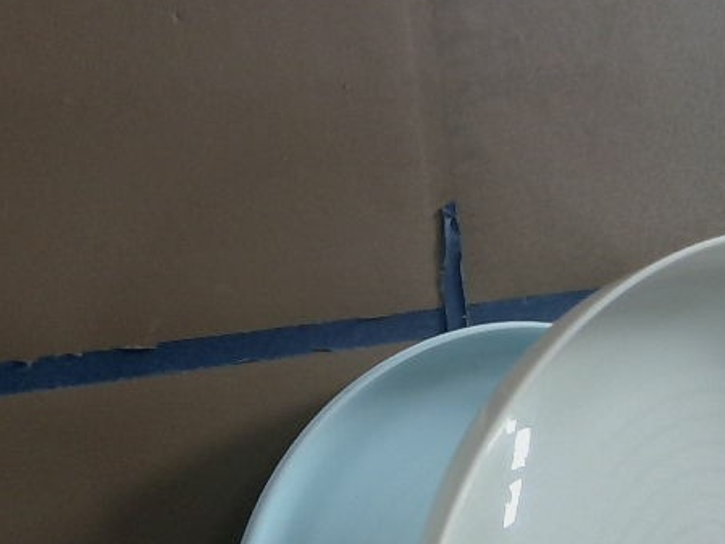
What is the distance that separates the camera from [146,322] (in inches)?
9.11

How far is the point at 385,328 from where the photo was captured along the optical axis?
0.252m

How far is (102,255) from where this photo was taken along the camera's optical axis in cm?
23.0

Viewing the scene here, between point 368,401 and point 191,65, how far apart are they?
0.119 meters

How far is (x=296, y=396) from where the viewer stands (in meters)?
0.242

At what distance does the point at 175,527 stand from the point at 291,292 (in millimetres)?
80

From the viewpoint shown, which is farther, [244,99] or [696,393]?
[244,99]

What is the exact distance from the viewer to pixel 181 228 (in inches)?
9.32

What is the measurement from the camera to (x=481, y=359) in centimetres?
24.6

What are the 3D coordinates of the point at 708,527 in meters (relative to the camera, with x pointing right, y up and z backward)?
(0.093, -0.069, -0.202)

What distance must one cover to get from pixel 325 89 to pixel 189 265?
7.3 cm

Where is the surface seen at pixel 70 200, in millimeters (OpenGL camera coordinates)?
(-87, 21, -228)

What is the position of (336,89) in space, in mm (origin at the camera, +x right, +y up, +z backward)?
(-9, 60, -254)

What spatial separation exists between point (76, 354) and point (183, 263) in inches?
1.63

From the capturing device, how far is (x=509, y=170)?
0.269 metres

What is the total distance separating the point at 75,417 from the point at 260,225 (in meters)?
0.081

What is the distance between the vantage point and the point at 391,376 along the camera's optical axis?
0.235 m

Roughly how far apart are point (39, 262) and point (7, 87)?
0.171 feet

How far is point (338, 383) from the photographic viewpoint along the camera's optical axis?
24.6cm

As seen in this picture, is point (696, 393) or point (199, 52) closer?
point (696, 393)

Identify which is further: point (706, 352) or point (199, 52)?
point (199, 52)
